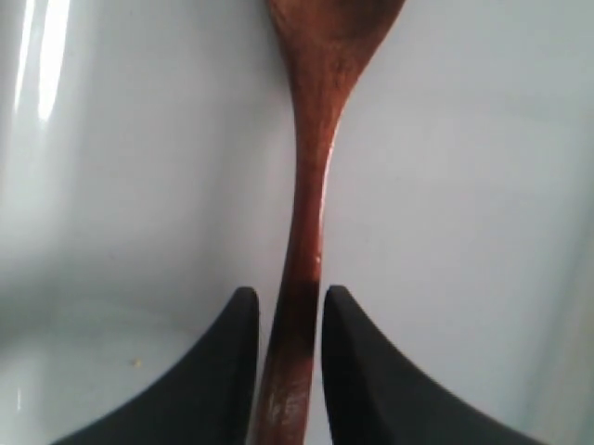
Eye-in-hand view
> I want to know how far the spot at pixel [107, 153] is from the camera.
About 122 mm from the camera.
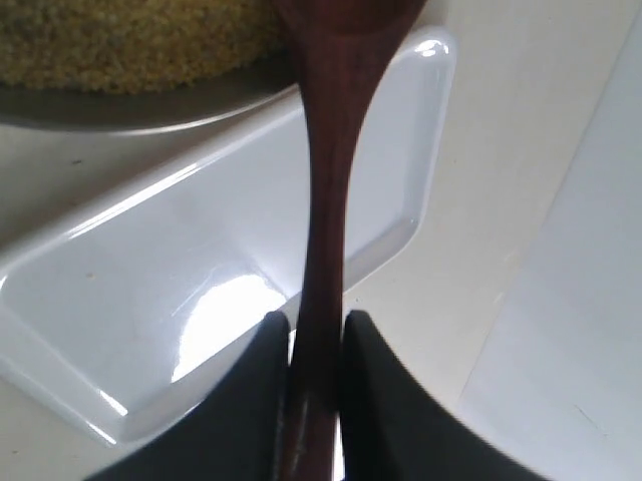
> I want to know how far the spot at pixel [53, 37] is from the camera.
About 89 mm from the camera.
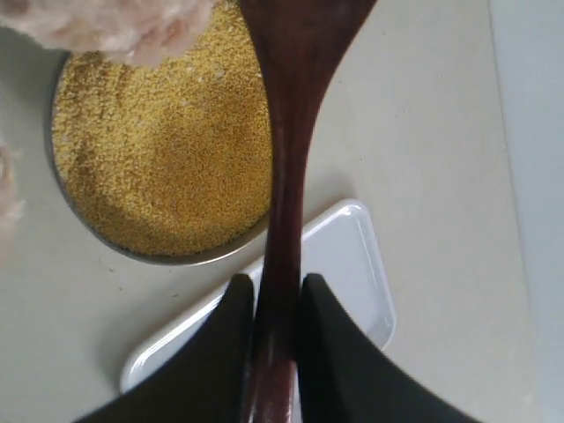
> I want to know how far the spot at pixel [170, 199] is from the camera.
About 249 mm from the camera.
